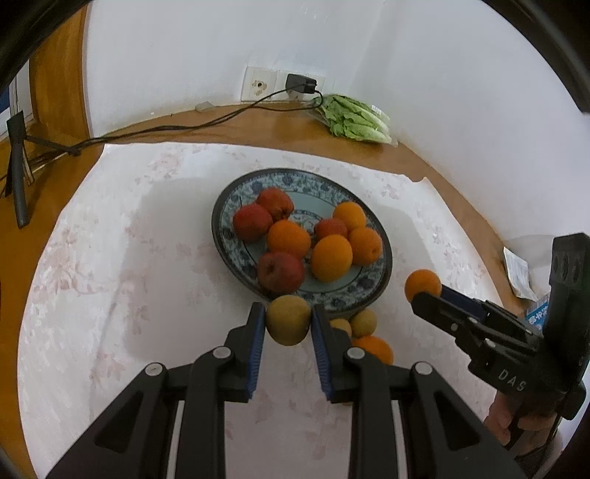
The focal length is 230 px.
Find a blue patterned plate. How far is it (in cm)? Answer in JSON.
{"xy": [314, 195], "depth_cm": 25.6}
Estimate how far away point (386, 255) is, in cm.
21.1
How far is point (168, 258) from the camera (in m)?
0.17
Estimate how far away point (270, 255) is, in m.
0.15
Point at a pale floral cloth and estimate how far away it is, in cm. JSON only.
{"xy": [132, 285], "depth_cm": 14.4}
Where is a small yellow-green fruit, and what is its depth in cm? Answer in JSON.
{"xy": [287, 313], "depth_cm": 10.9}
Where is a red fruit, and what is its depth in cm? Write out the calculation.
Pixel: (253, 221)
Edge pixels: (237, 236), (264, 209)
Apparent span = sqrt((264 - 237)^2 + (236 - 209)^2) = 38 px
Actual span ≈ 3.1 cm
Distance from the camera = focal length * actual span / apparent span = 230 * 3.1 / 38 = 18.8 cm
